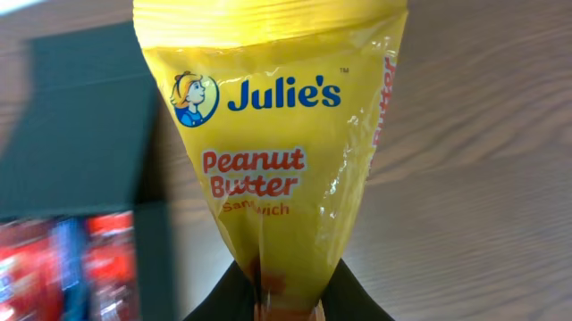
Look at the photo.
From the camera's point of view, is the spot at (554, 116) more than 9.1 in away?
yes
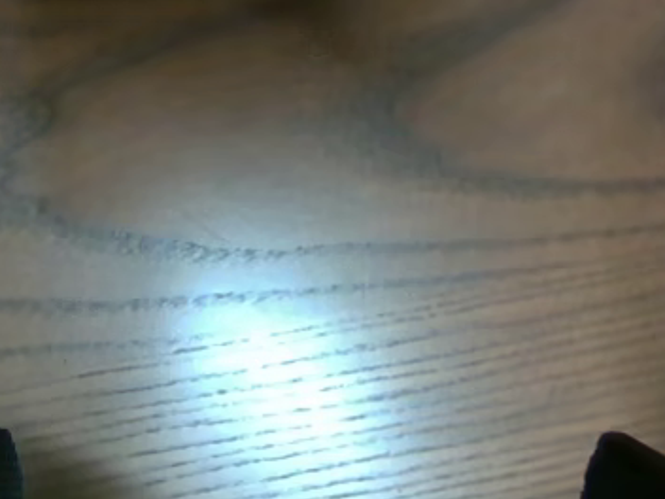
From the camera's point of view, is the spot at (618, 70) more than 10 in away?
no
